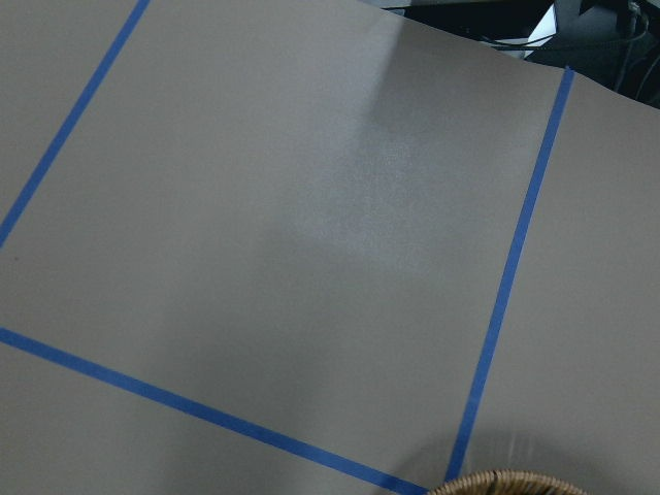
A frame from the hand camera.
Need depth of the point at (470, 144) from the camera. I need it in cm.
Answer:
43.1 cm
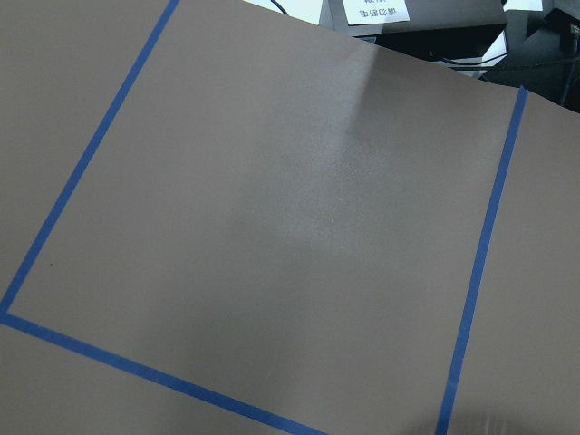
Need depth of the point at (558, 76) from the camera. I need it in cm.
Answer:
54.0 cm
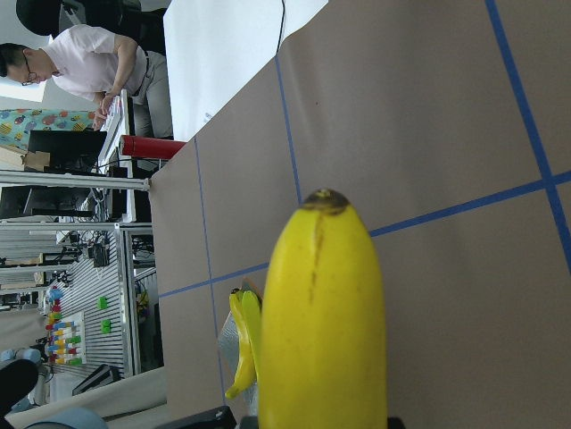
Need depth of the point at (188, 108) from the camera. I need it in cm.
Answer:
143.5 cm
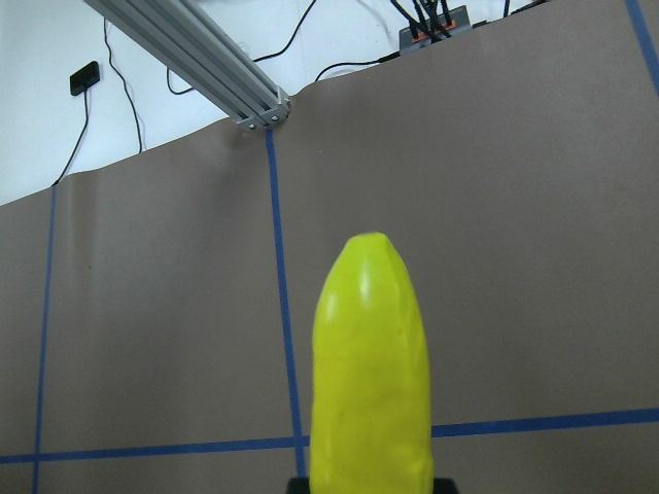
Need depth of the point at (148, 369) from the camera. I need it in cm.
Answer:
61.3 cm
